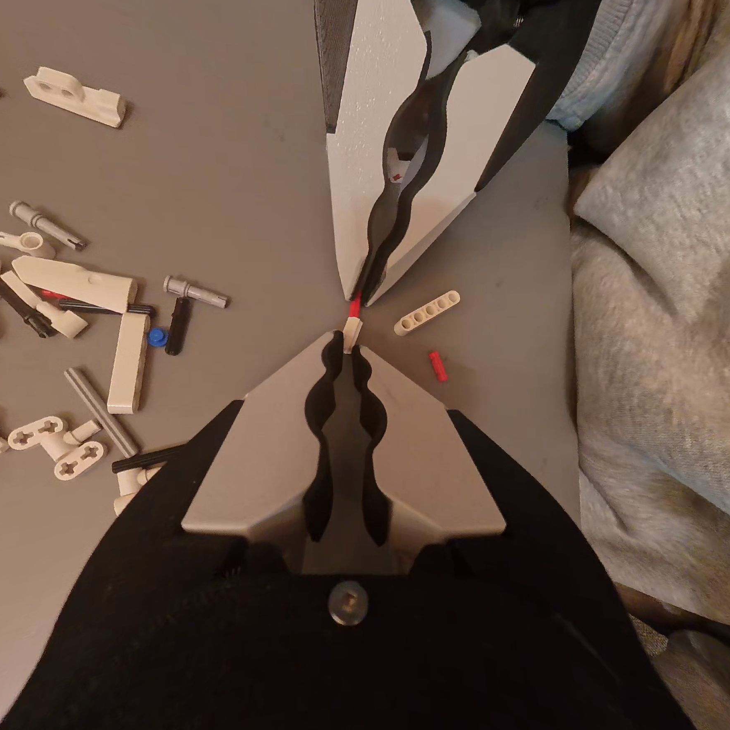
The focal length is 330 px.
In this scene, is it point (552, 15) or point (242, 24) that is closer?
point (552, 15)

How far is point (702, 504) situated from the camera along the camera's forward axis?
15.8 centimetres

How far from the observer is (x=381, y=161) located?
0.125 m

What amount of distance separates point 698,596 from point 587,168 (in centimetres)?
27.9

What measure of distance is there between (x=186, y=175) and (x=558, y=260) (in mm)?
214

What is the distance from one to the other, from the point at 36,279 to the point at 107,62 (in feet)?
0.386

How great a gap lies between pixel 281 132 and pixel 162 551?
0.197 m

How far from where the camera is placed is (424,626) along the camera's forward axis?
4.7 centimetres

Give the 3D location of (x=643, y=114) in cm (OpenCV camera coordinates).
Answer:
(18.9, -16.9, 24.0)

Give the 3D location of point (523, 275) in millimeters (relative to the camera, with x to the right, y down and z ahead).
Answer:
(94, -52, 204)

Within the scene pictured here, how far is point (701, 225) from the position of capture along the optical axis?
172 mm

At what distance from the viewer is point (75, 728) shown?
36mm

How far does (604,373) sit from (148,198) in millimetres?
223

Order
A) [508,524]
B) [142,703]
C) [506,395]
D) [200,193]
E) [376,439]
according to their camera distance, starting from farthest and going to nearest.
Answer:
[506,395] > [200,193] > [376,439] > [508,524] > [142,703]

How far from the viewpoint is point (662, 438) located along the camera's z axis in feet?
0.428

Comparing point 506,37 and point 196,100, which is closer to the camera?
point 506,37

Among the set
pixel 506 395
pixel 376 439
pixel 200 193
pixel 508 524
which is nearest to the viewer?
pixel 508 524

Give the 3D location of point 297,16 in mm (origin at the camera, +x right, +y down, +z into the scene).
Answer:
(-41, -205, 203)

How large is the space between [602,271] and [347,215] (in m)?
0.159

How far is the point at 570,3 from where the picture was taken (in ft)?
0.371

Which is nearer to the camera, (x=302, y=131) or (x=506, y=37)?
(x=506, y=37)

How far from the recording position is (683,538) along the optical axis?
16.9 centimetres

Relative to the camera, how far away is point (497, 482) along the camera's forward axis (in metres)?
0.074
